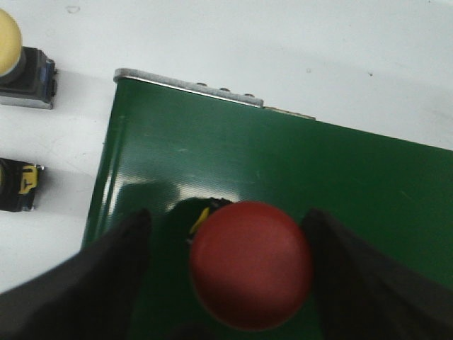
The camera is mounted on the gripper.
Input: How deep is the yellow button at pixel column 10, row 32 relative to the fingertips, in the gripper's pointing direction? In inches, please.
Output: 3.4 inches
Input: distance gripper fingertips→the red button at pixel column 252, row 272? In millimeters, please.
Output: 12 millimeters
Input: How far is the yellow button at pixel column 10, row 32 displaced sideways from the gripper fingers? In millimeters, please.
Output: left: 104 millimeters
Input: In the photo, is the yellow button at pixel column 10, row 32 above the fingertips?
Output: yes
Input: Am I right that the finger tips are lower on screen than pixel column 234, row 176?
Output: yes
